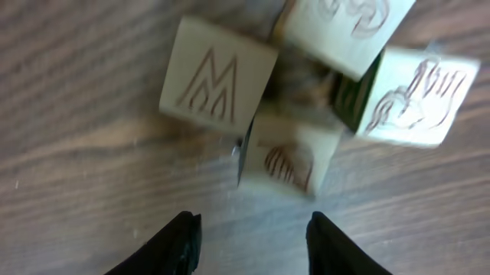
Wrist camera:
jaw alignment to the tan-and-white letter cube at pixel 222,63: Left 0 inches and up 2 inches
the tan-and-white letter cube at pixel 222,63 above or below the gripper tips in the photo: Above
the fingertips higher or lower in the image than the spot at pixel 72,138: Lower
